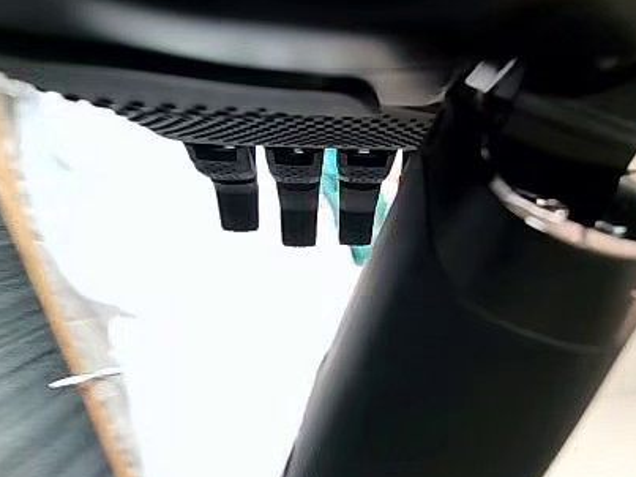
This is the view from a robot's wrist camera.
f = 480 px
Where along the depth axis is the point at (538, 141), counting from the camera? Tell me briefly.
Roughly 2.0 inches from the viewpoint.
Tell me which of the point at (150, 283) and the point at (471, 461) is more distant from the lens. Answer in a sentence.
The point at (150, 283) sits farther back.
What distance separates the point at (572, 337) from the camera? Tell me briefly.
Looks like 2.1 inches.
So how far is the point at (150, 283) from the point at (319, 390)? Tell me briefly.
roughly 18.9 inches
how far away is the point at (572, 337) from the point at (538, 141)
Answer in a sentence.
It comes to 0.9 inches.
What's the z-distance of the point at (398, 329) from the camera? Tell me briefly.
Roughly 2.4 inches.
